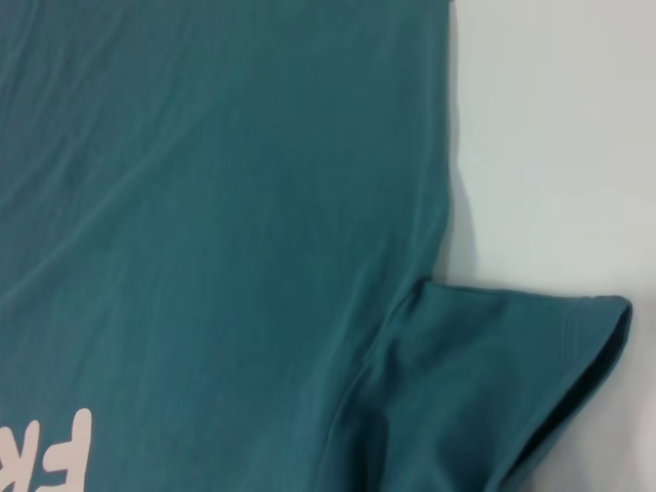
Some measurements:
Between point column 576, row 21 and point column 54, row 147, the one that lies farther from the camera is point column 54, row 147.
Between point column 371, row 30 and point column 129, row 107, the one that lies farther from the camera is point column 129, row 107.
Between point column 212, row 15 and point column 599, row 165, the one that lies farther from the camera is point column 212, row 15.
The range from the camera to point column 169, row 199 is 337 mm.
Point column 599, row 165 lies at a distance from point column 54, row 147 of about 340 mm.
The Euclidean distance from point column 169, row 199 to point column 576, row 21 measures 216 mm.
Point column 371, row 30 lies at a distance from point column 129, row 107 of about 167 mm.
